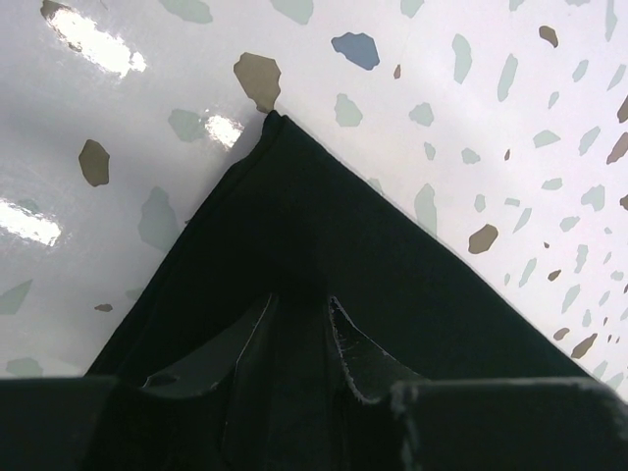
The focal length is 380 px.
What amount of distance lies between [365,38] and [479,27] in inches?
2.08

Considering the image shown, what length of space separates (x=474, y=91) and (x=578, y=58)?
63 millimetres

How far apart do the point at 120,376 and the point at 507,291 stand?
0.192 meters

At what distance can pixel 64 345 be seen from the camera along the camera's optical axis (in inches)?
5.06

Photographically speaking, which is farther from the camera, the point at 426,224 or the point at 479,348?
the point at 479,348

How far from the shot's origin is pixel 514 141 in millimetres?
179

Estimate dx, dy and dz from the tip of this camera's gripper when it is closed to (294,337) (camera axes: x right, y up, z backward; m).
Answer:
(-0.003, -0.019, -0.019)

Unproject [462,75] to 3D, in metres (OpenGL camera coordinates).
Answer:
(0.059, 0.068, -0.157)

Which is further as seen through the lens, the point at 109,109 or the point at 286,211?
the point at 286,211

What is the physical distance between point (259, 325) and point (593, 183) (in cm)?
20.5

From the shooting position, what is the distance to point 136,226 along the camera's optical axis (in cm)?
12.7

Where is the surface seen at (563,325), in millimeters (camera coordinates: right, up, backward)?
(154, -55, -240)

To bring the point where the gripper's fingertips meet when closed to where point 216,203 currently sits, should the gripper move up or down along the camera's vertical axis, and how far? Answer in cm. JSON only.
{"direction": "up", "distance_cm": 3.7}

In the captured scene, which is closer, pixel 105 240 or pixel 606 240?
pixel 105 240

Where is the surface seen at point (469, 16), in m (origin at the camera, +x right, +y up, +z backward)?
(0.059, 0.089, -0.151)

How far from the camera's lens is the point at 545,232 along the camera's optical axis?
0.678 ft

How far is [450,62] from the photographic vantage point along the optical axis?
0.154 meters

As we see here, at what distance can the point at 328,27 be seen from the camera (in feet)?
0.431

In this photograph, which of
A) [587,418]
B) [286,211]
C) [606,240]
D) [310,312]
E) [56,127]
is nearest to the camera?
[587,418]

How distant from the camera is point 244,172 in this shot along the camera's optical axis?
13.3cm

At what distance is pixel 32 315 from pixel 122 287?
28 mm

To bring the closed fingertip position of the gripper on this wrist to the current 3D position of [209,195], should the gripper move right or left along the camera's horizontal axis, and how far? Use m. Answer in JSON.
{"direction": "left", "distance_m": 0.030}

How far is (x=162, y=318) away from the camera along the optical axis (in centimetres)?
13.8

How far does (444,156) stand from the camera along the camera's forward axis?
16.6cm

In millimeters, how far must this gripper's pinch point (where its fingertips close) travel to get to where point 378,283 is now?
42

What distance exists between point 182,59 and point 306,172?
5.4 centimetres

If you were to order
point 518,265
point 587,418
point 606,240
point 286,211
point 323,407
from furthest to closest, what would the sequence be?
point 606,240 → point 518,265 → point 323,407 → point 286,211 → point 587,418
